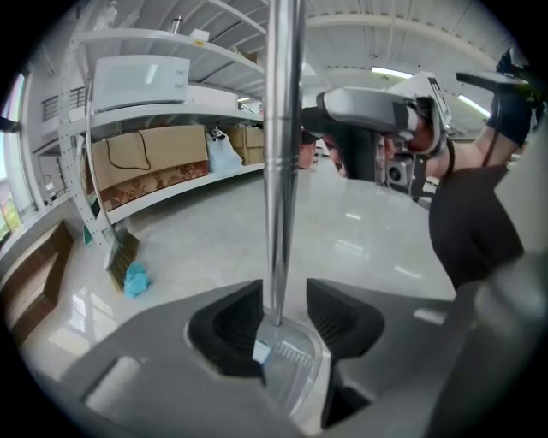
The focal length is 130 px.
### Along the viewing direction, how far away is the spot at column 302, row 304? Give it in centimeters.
about 30.2 cm

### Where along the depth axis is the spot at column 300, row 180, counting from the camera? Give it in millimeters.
about 1301 mm

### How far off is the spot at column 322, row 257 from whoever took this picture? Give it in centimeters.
about 44.2 cm

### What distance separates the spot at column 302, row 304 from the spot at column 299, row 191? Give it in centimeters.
about 85.5 cm

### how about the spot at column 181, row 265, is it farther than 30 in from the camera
no

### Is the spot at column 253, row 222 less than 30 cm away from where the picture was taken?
no

